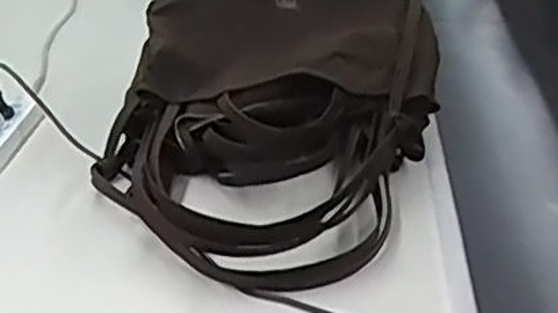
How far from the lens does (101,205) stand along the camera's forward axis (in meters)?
0.866

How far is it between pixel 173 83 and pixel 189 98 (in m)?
0.030

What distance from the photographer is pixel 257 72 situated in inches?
38.70

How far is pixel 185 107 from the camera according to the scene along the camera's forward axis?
0.947 m

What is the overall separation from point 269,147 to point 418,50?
0.248 m

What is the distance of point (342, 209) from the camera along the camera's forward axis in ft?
2.676

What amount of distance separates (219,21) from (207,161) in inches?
9.15

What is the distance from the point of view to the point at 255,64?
0.994m

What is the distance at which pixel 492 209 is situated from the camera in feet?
6.391

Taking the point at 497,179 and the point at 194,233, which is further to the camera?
the point at 497,179

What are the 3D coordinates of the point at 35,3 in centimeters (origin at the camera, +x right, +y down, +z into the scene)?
(-45.6, -28.8, 149.3)

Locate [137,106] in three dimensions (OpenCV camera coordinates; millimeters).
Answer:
(-169, -60, 948)

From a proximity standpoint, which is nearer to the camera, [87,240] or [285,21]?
[87,240]

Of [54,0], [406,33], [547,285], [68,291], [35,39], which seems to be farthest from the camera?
[547,285]

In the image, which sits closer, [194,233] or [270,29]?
[194,233]

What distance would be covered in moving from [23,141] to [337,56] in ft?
1.346

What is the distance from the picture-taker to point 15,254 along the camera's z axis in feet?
2.641

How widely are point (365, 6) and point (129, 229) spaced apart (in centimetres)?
43.8

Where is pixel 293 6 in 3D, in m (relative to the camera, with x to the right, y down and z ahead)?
(0.020, -0.204, 1.077)

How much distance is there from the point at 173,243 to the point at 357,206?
202mm

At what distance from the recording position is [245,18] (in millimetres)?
1064

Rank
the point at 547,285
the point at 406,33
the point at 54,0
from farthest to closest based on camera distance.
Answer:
the point at 547,285 → the point at 54,0 → the point at 406,33

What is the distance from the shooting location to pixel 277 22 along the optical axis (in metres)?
1.052
